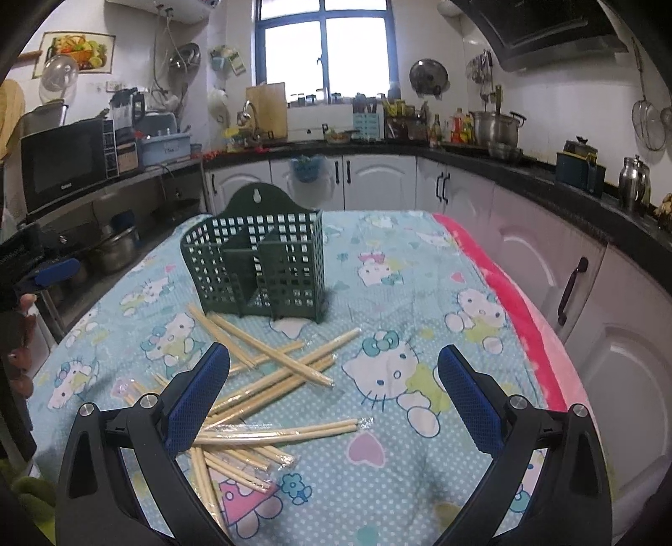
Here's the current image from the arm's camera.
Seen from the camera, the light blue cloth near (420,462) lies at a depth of 6 in.
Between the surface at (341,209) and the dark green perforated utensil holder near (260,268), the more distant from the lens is the surface at (341,209).
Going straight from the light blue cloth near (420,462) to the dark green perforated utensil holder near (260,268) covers 11 in.
